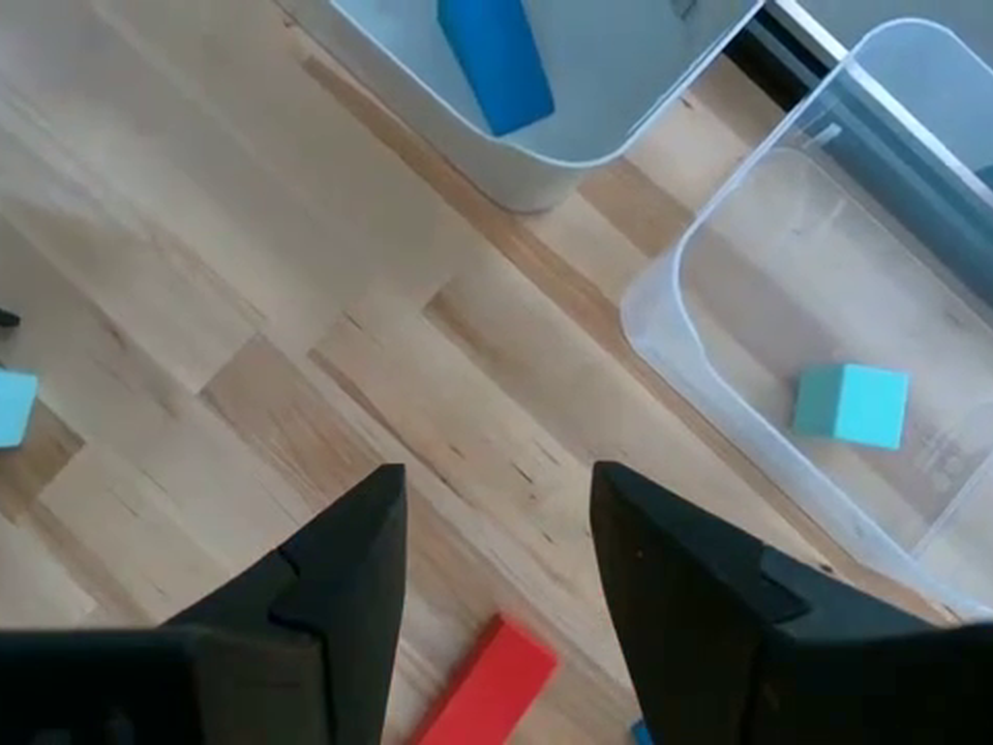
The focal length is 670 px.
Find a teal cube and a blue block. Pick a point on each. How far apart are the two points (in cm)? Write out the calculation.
Teal cube: pixel (853, 404), depth ≈ 26.6 cm
Blue block: pixel (497, 61), depth ≈ 28.8 cm
Difference across the image ≈ 20.4 cm
Depth difference = 28.8 - 26.6 = 2.2 cm
Total distance = √(difference across the image² + depth difference²) = √(20.4² + 2.2²) = 20.5 cm
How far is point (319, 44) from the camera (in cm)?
29.7
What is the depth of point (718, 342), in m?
0.307
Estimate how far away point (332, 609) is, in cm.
6.2
